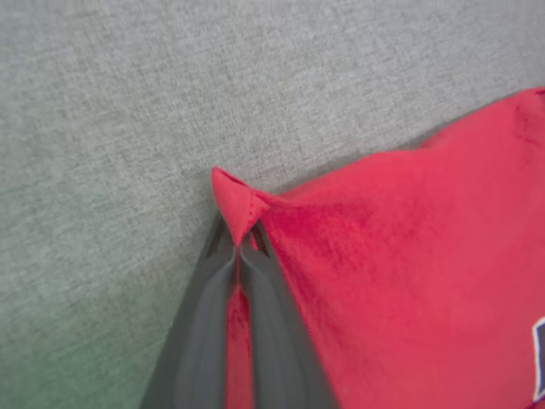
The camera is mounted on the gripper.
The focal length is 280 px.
Q: need distance the point at (78, 191) to the point at (68, 68)
Give it in centimeters. Roughly is fine. Leave out the unit.
A: 4
Q: Roughly how far is the point at (344, 143) from the point at (118, 81) in the actual scene in centimeters? Roughly is fine. Leave out the unit.
A: 8
Q: i need the depth for the point at (118, 81)
Give it in centimeters. Roughly is fine. Leave out the unit.
A: 8
Q: By what amount is the point at (344, 143) deeper than the point at (46, 106) in centimeters? Roughly is fine. Leave out the unit.
A: 3
Q: What's the camera depth reading for the point at (254, 86) in centimeters? Roughly is fine. Leave out the unit.
A: 9
